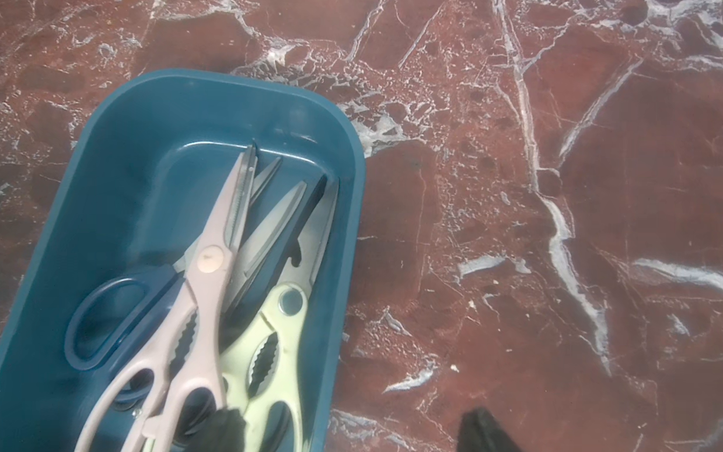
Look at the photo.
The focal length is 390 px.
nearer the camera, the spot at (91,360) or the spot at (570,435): spot at (91,360)
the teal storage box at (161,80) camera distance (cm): 23.2
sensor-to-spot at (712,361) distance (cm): 26.9
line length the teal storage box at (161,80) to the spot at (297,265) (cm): 13.5
